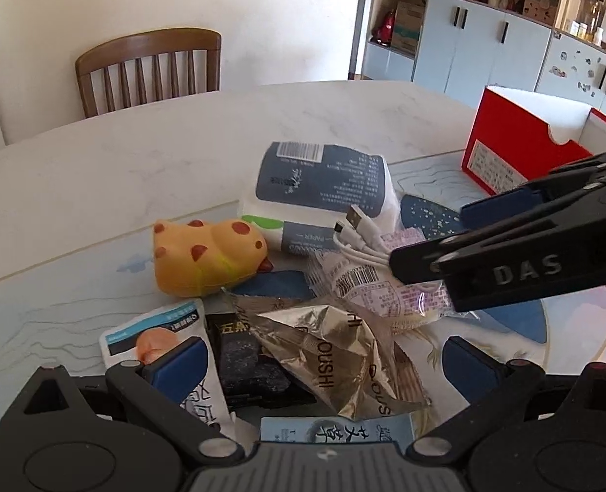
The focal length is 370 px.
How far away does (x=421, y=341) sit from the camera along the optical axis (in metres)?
0.223

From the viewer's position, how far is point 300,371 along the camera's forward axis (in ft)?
0.452

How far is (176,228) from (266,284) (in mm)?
73

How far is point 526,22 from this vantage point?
151.5cm

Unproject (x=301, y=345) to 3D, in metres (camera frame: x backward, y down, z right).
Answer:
(-0.139, 0.039, -0.001)

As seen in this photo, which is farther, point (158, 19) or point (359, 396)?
point (158, 19)

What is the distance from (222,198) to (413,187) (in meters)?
0.191

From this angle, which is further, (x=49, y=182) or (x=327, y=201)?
(x=49, y=182)

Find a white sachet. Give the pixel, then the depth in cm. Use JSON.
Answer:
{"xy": [169, 331], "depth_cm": 20.2}

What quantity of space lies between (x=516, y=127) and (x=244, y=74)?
3.441 ft

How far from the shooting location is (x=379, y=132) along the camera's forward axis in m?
0.458

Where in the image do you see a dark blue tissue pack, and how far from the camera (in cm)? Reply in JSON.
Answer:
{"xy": [324, 182], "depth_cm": 25.9}

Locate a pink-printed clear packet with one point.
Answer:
(378,285)

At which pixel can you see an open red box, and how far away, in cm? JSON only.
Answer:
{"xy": [519, 142], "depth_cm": 31.3}

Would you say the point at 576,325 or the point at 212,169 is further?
the point at 212,169

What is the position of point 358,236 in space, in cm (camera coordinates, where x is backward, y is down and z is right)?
(-22.6, -0.6, 3.5)

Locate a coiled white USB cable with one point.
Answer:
(358, 240)

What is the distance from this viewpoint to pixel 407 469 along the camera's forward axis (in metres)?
0.052

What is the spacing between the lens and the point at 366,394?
0.133 meters

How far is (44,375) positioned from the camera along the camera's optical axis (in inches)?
3.03

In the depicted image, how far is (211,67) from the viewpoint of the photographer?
1005mm

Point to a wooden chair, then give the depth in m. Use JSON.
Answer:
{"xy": [149, 45], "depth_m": 0.888}

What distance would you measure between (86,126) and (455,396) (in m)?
0.543
